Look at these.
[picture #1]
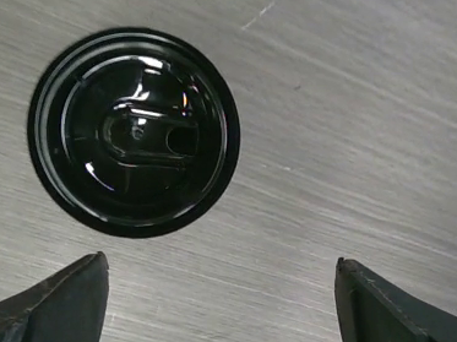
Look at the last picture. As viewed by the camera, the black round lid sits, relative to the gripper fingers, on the left.
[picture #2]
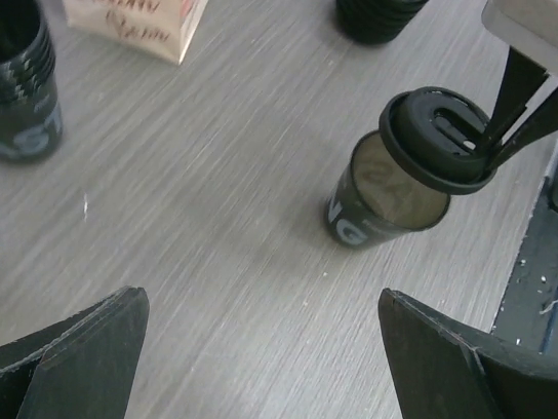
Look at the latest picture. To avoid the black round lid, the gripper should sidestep left.
